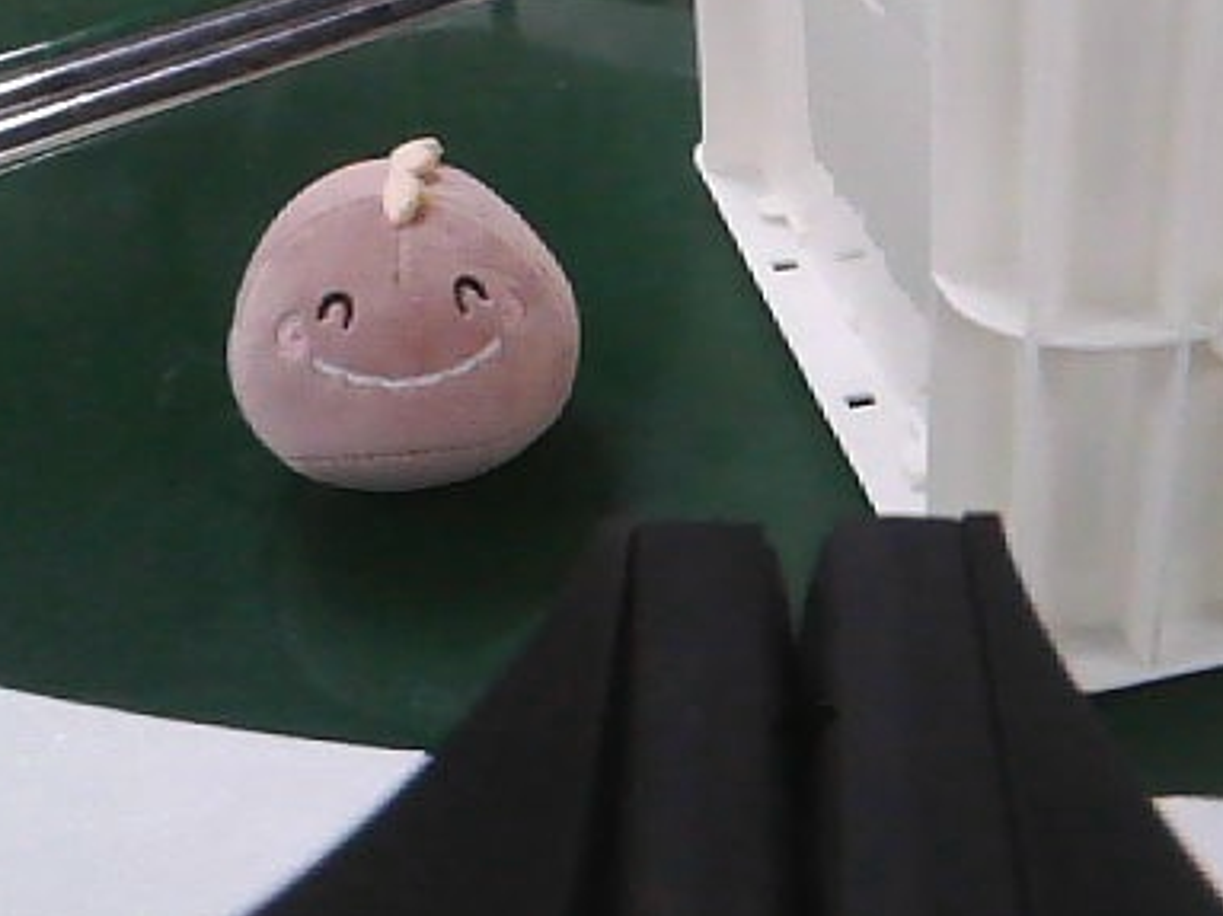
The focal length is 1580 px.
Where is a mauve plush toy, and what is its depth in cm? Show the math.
Pixel: (403, 330)
Edge pixels: (280, 454), (519, 214)
Span in pixels = sqrt((519 - 280)^2 + (454 - 214)^2) = 339 px
Real span ≈ 7.8 cm
Distance from the camera = focal length * real span / span in pixels = 1580 * 7.8 / 339 = 36.4 cm
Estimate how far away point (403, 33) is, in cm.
69.5
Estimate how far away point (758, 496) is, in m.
0.38
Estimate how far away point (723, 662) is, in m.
0.09
